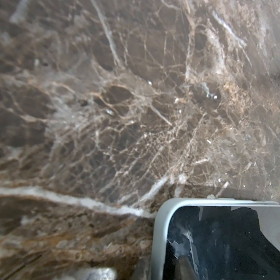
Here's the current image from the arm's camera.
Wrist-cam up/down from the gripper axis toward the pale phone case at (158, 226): Up
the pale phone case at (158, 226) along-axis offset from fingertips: 0.012 m
